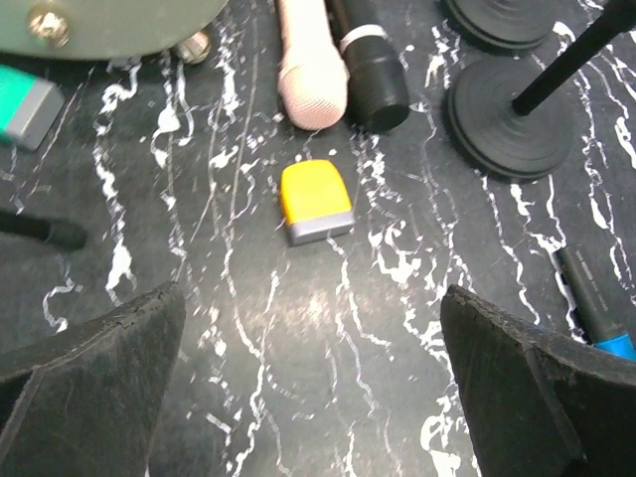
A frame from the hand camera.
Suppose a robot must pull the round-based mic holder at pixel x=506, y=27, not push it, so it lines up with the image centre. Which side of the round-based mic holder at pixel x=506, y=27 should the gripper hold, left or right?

Left.

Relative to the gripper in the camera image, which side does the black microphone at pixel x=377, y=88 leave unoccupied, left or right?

Left.

